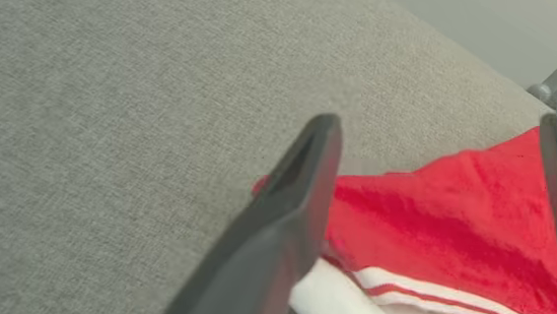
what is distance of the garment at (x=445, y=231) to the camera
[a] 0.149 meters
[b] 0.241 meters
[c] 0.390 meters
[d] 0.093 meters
[b] 0.241 meters
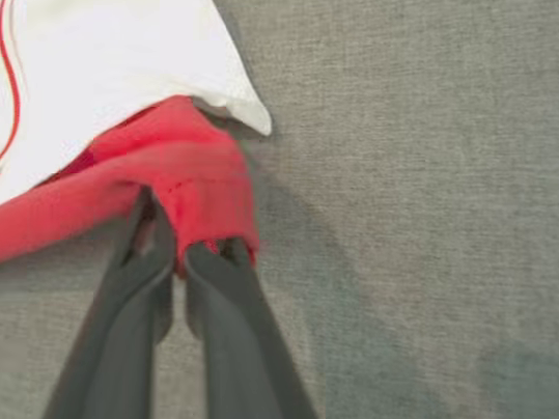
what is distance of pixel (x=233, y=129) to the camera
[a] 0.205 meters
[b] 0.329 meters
[a] 0.205 meters
